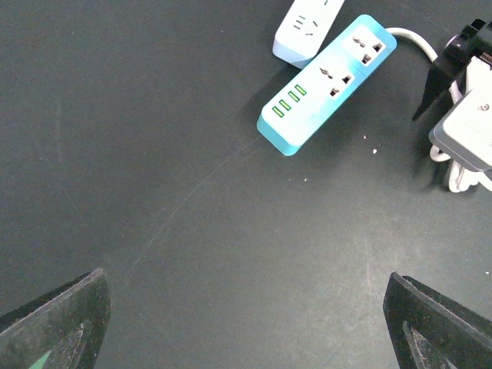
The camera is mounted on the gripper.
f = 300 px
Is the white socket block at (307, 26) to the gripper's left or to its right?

right

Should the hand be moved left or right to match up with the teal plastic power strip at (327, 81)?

right

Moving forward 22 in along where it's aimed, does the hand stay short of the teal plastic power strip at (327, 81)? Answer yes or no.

no

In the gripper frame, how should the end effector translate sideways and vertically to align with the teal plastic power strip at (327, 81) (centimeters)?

7.2 right, 3.9 up

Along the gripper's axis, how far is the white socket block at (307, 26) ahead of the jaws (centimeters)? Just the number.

26.4

